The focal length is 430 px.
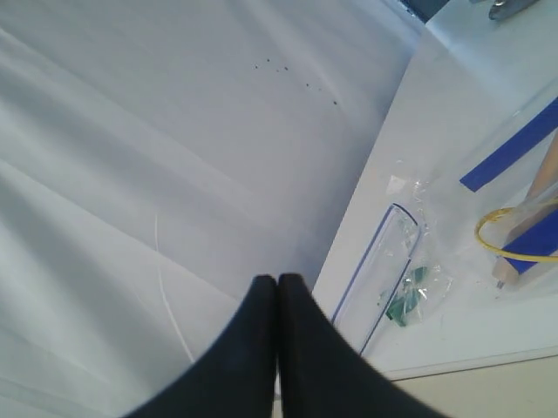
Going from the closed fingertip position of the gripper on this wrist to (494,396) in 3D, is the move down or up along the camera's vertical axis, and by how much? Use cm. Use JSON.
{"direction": "down", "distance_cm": 15.3}

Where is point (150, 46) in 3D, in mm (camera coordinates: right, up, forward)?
(-221, 251, 750)

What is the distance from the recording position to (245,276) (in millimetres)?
846

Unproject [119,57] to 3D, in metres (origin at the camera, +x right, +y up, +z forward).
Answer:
(-0.265, 0.222, 0.723)

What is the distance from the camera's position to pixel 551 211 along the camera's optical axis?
0.432 metres

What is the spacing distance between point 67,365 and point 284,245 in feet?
1.429

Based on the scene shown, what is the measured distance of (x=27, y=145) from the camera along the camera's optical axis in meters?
0.650

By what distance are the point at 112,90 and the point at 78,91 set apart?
5.0cm

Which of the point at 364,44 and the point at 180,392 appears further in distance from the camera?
the point at 364,44

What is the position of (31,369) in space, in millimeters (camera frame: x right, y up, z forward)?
(-365, -266, 643)

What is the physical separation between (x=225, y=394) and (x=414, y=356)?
49.0cm

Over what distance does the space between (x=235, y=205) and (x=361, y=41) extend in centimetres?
49.6

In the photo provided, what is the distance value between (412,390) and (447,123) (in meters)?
0.459

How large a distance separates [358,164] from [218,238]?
38.2 cm

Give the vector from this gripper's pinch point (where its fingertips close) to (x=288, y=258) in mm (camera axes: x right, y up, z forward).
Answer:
(22, -110, 781)

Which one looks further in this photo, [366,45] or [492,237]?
[366,45]

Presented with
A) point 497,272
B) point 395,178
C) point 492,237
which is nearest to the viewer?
point 497,272

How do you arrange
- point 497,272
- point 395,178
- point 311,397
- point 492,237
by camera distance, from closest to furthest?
point 311,397
point 497,272
point 492,237
point 395,178

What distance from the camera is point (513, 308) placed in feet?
1.407

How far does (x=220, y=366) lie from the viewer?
0.074 metres

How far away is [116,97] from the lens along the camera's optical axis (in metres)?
0.718

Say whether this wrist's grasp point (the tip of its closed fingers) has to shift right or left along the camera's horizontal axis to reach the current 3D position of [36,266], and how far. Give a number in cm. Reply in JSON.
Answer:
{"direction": "left", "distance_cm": 36.1}

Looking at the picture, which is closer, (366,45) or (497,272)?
(497,272)

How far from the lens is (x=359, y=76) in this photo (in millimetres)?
997

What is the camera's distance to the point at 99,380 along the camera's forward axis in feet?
2.297

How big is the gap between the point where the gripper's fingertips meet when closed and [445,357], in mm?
412

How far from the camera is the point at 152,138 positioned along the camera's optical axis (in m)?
0.747
